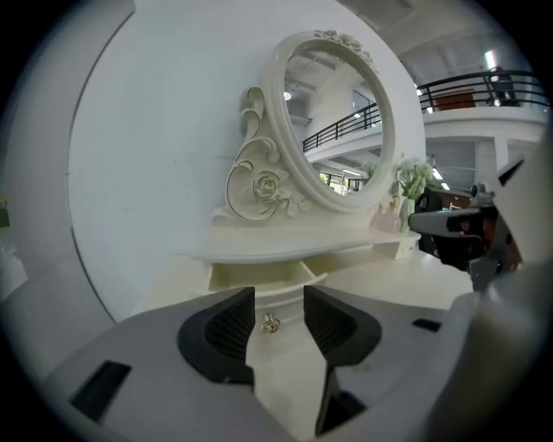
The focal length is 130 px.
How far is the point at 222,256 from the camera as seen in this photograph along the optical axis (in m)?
0.16

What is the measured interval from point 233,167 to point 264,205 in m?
0.11

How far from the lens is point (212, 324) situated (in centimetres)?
5.2

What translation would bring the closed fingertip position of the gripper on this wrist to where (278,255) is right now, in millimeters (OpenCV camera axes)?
(-7, -3, 75)

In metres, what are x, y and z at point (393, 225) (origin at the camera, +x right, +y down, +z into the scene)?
(0.396, 0.018, 0.359)

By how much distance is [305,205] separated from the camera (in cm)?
33.0

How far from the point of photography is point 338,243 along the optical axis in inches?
9.65

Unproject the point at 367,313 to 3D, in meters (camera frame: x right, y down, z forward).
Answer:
(0.042, 0.044, 0.046)

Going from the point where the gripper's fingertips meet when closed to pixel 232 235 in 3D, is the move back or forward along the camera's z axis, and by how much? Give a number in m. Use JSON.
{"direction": "forward", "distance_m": 0.146}

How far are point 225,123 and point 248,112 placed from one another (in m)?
0.07

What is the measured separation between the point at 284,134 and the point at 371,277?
416 millimetres

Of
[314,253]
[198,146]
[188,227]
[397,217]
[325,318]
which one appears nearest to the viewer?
[325,318]

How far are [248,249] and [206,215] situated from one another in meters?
0.18

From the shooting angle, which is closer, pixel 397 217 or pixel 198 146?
pixel 198 146

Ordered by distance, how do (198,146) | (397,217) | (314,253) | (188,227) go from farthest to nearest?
1. (397,217)
2. (188,227)
3. (198,146)
4. (314,253)

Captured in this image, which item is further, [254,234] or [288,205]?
[288,205]

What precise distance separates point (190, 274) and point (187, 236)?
0.341 ft

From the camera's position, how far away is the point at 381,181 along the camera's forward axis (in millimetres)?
387

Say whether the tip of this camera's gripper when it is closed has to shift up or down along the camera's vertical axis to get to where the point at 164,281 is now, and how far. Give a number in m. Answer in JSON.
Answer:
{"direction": "down", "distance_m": 0.076}

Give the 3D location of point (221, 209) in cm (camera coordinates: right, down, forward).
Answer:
(-12.5, -2.5, 27.5)

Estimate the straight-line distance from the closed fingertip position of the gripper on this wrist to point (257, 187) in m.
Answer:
0.21

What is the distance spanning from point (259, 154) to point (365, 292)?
0.39 metres

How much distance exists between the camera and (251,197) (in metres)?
0.28

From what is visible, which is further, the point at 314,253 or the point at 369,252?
the point at 369,252

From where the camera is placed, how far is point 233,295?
85 mm

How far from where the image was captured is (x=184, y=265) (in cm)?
26.7

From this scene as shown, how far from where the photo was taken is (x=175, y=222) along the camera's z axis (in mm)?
281
